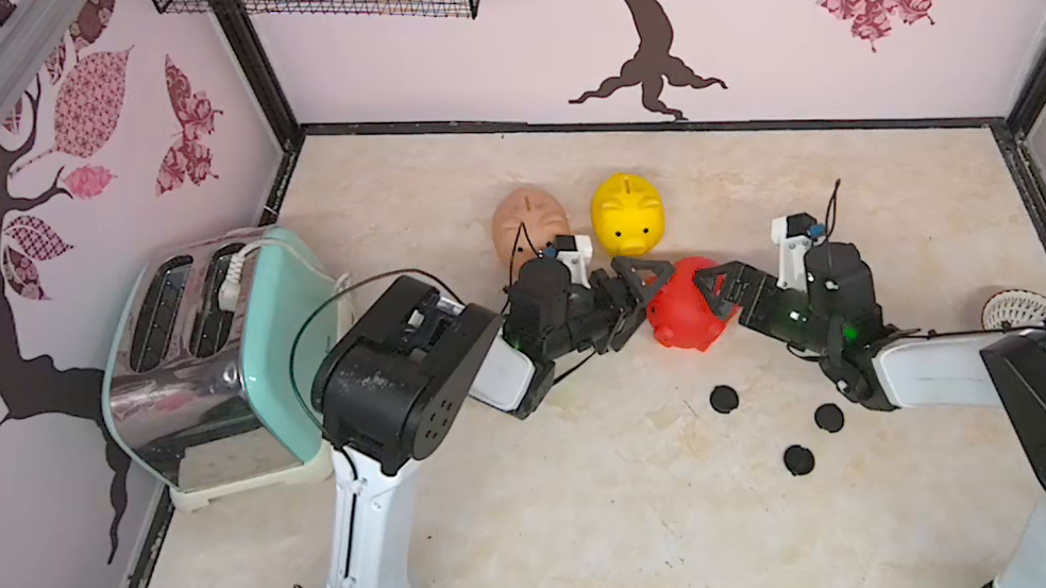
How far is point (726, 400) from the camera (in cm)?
93.9
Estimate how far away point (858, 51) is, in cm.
119.4
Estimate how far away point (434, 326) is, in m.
0.629
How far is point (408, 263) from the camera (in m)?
1.067
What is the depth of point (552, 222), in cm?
99.0
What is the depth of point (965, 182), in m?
1.173
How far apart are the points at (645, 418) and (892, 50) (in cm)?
68.8
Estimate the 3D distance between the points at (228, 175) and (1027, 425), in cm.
102.3
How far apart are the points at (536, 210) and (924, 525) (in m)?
0.586
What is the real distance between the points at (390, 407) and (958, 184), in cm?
93.6
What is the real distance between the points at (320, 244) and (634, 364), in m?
0.481
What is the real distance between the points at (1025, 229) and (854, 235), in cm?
25.3
